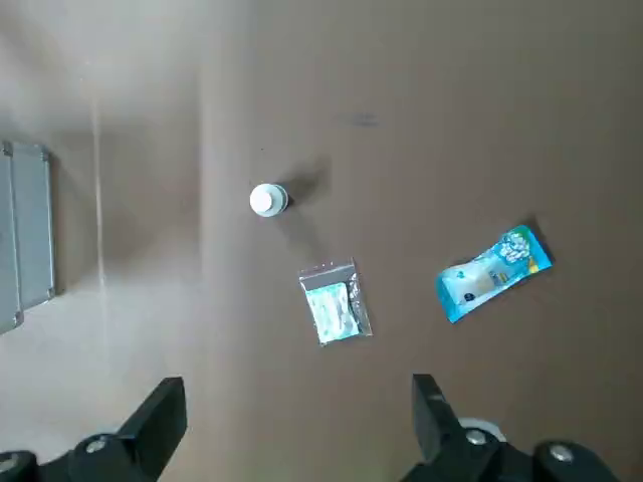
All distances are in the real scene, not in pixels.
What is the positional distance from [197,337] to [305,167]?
1.084ft

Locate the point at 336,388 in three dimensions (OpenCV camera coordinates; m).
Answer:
(0.022, 0.240, 0.639)

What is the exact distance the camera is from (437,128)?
0.575 metres

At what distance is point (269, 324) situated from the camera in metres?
0.630

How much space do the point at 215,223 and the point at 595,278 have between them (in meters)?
0.594

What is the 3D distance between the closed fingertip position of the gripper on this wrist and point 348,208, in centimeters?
45.8

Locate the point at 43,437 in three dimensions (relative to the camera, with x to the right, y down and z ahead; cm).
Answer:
(-49.2, 34.3, 68.1)

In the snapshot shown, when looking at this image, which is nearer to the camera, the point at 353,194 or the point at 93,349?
the point at 353,194

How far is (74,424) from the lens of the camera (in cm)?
67.4

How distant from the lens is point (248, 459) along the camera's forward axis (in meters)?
0.666

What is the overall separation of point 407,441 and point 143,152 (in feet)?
2.083

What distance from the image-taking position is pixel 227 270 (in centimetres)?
62.2

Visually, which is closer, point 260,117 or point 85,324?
point 260,117

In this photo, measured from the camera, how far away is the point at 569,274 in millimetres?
594

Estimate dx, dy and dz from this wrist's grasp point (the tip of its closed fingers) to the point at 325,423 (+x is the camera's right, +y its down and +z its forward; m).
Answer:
(0.012, 0.248, 0.494)

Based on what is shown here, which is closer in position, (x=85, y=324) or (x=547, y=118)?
(x=547, y=118)

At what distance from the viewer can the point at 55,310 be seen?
64.7cm

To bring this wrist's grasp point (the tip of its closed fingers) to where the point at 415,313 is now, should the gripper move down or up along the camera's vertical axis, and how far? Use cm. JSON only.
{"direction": "down", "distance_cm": 5.8}

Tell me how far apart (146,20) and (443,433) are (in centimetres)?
67.6

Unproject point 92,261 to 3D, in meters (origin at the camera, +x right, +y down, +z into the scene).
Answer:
(-0.376, 0.031, 0.632)

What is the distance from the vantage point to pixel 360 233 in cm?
60.2

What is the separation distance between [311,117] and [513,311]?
0.433 metres

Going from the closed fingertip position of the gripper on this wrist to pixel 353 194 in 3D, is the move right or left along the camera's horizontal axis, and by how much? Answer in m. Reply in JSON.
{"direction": "right", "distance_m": 0.055}

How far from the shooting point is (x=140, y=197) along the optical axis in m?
0.613

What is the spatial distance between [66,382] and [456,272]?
67.8cm
